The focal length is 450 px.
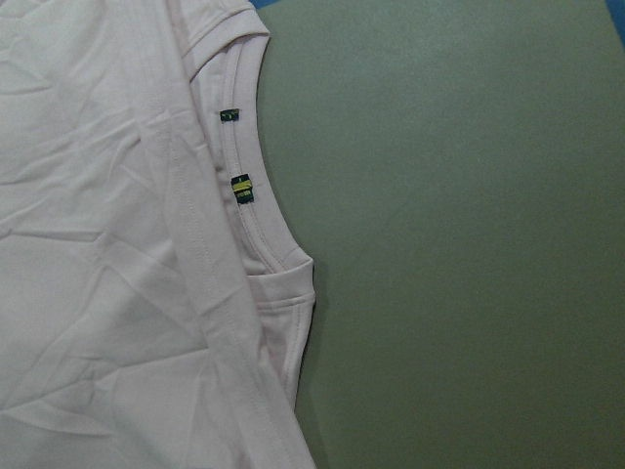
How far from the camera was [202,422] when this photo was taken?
26.4 cm

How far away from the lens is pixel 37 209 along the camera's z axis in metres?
0.31

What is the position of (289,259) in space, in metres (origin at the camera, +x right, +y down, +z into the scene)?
(-0.014, 0.016, 0.269)

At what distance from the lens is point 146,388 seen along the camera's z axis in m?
0.27

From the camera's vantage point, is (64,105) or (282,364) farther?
(64,105)

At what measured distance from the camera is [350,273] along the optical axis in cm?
26.3

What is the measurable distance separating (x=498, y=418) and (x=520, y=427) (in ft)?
0.04

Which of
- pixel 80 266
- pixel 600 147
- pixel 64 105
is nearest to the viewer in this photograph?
pixel 600 147

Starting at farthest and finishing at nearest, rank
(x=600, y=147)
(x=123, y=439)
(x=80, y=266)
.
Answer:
(x=80, y=266), (x=123, y=439), (x=600, y=147)

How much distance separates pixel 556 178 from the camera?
0.812 ft

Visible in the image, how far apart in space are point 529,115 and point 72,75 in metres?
0.30

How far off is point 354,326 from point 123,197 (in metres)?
0.17

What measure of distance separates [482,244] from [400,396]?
0.10 m

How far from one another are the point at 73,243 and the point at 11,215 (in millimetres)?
55

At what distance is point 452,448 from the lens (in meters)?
0.24

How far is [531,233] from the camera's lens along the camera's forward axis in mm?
246

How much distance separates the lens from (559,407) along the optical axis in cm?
23.2

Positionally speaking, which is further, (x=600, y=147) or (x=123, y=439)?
(x=123, y=439)

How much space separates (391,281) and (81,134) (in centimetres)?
22.9

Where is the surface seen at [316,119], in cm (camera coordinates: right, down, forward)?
(0.2, -7.0, 28.0)

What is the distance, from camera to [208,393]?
266 mm

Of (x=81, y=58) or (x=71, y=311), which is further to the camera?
(x=81, y=58)

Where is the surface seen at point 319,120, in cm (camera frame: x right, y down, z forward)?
(0.4, -6.9, 27.9)
